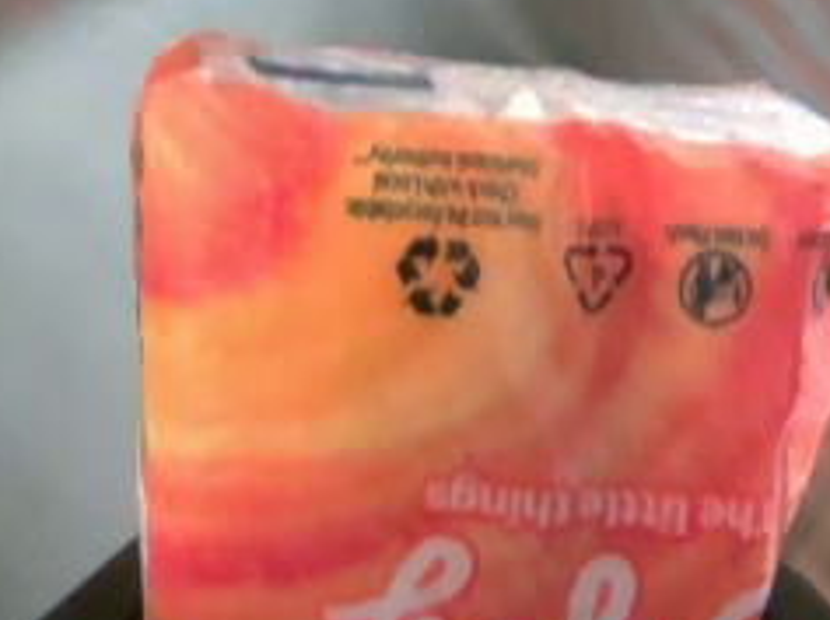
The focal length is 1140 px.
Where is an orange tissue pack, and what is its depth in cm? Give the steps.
Pixel: (520, 285)
Endpoints: (145, 423), (824, 423)
Size in pixels = 824 - 145 = 679 px
True size ≈ 4.2 cm
Distance = focal length * true size / size in pixels = 1140 * 4.2 / 679 = 7.1 cm
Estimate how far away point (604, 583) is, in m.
0.071
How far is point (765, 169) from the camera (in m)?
0.068
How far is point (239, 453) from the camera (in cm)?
7.0
